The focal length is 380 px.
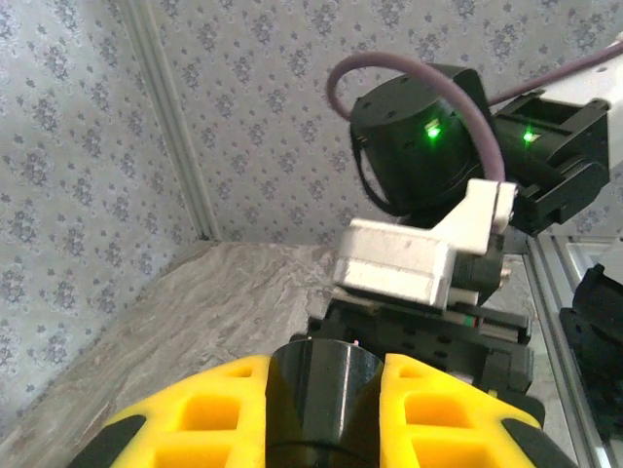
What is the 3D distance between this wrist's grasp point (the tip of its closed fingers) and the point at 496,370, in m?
0.105

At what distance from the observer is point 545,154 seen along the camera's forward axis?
0.228m

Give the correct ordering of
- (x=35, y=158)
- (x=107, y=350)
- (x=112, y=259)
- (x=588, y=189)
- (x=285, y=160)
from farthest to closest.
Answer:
(x=285, y=160) > (x=112, y=259) > (x=107, y=350) > (x=35, y=158) > (x=588, y=189)

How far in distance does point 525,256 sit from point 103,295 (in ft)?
2.545

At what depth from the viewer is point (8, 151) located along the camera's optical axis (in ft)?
1.751

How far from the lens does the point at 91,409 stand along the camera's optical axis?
538 mm

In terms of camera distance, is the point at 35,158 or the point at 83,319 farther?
the point at 83,319

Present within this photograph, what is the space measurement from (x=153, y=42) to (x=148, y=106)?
4.86 inches

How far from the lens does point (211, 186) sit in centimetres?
91.1

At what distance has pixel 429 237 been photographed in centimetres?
13.0

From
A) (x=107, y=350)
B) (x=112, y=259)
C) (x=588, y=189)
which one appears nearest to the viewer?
(x=588, y=189)

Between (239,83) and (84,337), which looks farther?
(239,83)

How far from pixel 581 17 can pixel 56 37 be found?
80.4 cm

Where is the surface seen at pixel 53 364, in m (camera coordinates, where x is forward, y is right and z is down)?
(0.600, -0.418, 0.206)

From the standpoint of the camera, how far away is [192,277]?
30.96 inches

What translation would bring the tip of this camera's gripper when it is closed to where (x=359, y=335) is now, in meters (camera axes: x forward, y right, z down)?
(0.111, 0.022, 0.019)

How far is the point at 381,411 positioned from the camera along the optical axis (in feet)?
0.214

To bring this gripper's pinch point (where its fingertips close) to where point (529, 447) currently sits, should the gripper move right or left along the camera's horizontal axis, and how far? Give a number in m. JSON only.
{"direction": "right", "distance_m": 0.029}

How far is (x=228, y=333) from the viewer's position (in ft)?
2.078

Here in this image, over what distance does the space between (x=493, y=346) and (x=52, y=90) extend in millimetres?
703

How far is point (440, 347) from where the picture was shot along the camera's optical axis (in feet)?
0.582

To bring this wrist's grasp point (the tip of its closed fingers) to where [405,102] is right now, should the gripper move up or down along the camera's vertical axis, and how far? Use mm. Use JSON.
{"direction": "up", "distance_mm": 103}

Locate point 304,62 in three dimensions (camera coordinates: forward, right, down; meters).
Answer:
(0.699, -0.022, -0.315)

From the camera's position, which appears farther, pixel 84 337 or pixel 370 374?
pixel 84 337

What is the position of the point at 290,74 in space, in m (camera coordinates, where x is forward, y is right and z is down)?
(0.717, -0.048, -0.301)

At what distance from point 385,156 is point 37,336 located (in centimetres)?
62.7

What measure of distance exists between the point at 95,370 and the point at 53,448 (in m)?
0.126
